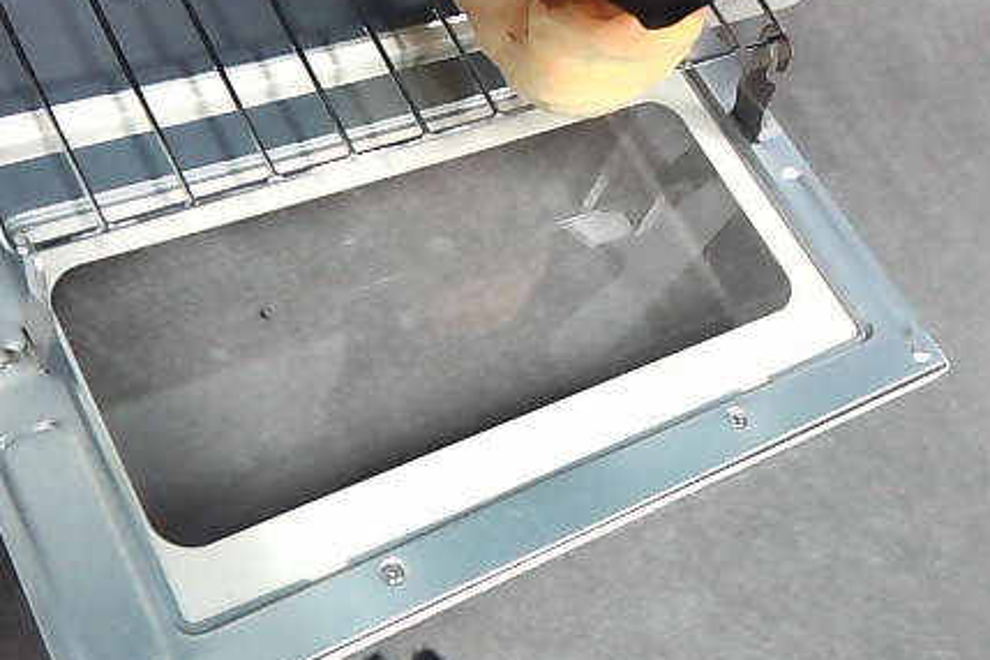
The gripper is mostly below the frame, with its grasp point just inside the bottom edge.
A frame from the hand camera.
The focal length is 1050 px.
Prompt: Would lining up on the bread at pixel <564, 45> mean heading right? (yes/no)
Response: Yes.

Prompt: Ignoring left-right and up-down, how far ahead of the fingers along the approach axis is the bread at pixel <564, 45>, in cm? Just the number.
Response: 17.4

